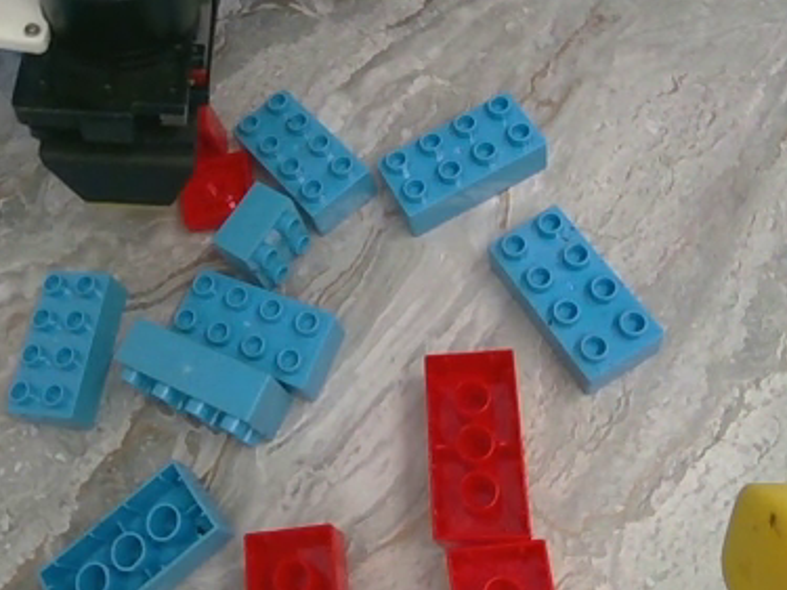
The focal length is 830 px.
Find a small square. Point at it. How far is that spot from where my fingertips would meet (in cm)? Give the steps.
Where the fingertips would meet: pixel (315, 531), depth ~ 9.3 cm
Small square: pixel (296, 565), depth ~ 27.6 cm
Forward = object depth - fingertip depth = 27.6 - 9.3 = 18.3 cm
Right of the fingertips ~ -0.4 cm
Down from the fingertips ~ 8.1 cm
Total distance = sqrt(forward**2 + right**2 + down**2) = sqrt(18.3**2 + (-0.4)**2 + 8.1**2) = 20.0 cm
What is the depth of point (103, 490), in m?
0.33
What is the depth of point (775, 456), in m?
0.27
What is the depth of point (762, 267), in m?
0.30
